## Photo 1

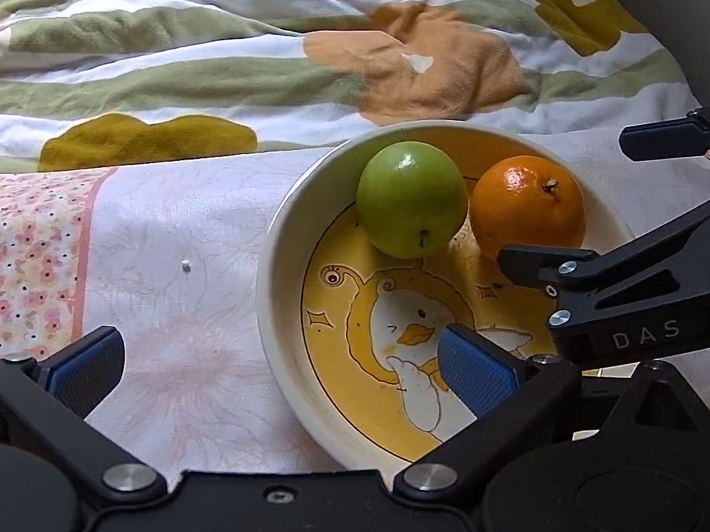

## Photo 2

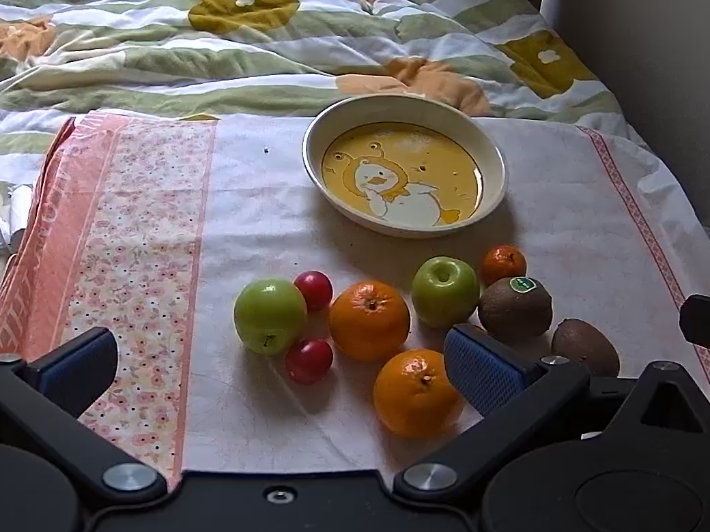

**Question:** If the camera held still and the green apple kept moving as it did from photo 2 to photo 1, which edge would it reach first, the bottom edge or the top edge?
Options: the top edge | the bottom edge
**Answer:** the top edge

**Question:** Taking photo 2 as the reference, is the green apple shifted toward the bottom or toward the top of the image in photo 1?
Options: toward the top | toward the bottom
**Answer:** toward the top

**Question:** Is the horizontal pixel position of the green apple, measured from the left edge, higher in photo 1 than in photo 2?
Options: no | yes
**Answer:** yes

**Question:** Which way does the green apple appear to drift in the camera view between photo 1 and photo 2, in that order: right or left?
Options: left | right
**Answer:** left

